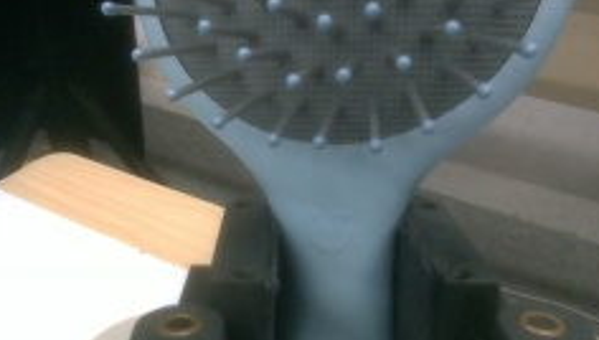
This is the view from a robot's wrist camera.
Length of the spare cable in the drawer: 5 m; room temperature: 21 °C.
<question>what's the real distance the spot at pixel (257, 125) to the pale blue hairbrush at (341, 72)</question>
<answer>1.5 cm or so.</answer>
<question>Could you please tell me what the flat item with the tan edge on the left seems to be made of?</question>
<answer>The tan part looks like wood or a wood-effect material.</answer>
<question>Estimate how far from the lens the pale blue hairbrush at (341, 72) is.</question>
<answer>About 8.3 cm.</answer>
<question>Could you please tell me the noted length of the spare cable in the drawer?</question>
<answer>5 m.</answer>
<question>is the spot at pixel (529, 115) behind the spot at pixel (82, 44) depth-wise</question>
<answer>yes</answer>
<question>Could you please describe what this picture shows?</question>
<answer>A pale blue hairbrush with ball-tipped bristles is held upright between the dark jaws of a gripper, with a white and wood-toned surface to the left and a grey background behind it.</answer>
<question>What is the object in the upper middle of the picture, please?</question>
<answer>A pale blue hairbrush.</answer>
